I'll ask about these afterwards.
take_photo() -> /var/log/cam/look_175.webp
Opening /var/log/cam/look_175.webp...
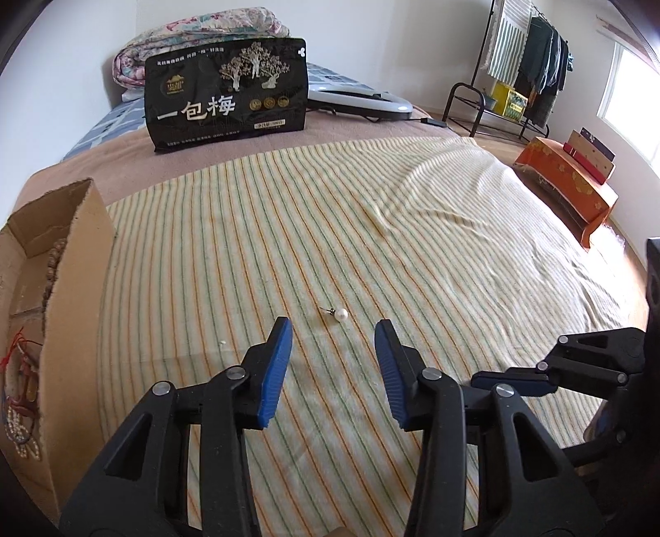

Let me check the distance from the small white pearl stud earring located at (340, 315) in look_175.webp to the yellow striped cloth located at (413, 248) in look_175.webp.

Just about 9.1 centimeters.

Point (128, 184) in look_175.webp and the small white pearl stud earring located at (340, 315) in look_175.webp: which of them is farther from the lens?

Probably point (128, 184) in look_175.webp.

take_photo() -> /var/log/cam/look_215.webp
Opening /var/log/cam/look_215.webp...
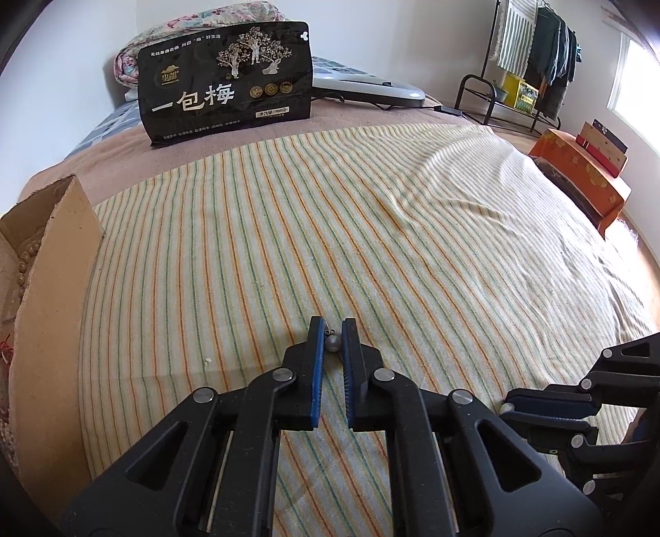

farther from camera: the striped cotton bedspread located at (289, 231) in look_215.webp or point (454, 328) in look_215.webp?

The striped cotton bedspread located at (289, 231) in look_215.webp is the farther one.

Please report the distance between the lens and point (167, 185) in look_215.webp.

Point (167, 185) in look_215.webp sits about 19.8 centimeters away.

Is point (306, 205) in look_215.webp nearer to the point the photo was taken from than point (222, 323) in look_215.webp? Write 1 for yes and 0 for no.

0

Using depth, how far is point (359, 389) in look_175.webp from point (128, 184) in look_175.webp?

It comes to 32.8 centimeters.

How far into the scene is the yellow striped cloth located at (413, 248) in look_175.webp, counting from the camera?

Around 20.4 centimeters.

